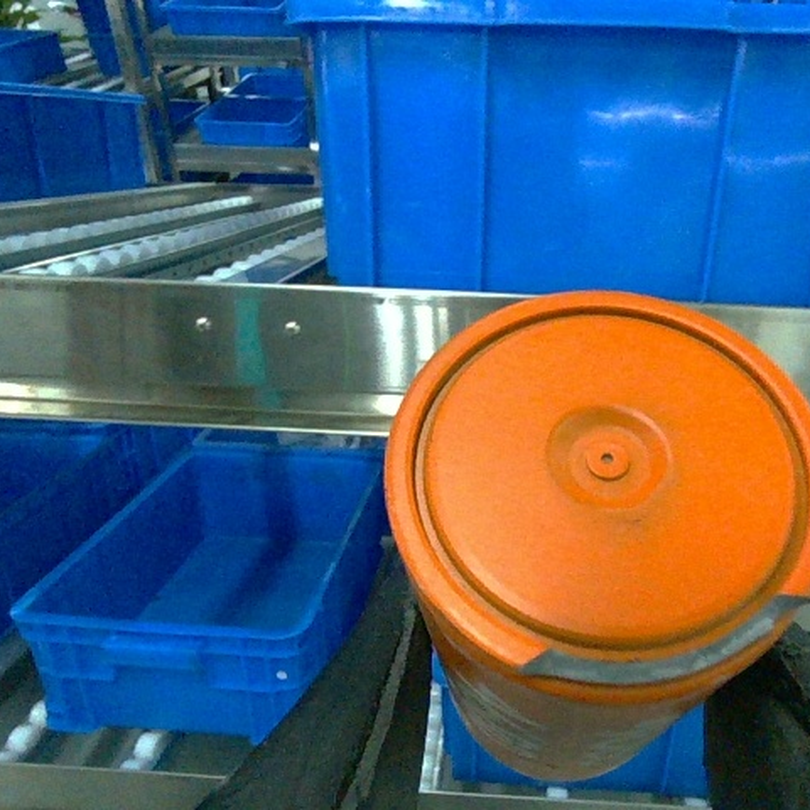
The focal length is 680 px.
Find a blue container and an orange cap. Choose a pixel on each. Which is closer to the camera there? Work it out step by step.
Blue container: at (682, 151), depth ~ 37.9 cm
Orange cap: at (615, 480), depth ~ 6.5 cm
Comparison: 6.5 < 37.9
Answer: orange cap
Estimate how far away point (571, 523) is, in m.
0.064
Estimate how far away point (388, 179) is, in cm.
39.6
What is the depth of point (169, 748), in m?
0.767
